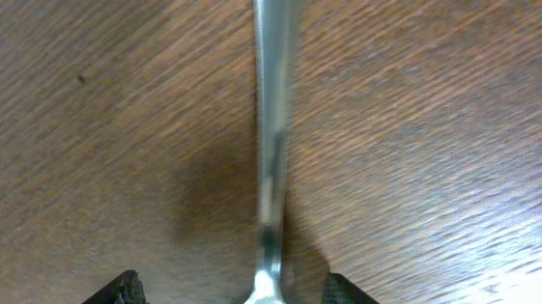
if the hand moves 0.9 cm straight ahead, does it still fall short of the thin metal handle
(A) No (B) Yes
B
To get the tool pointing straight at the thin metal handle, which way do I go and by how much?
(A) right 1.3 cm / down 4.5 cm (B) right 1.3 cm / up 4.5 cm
B
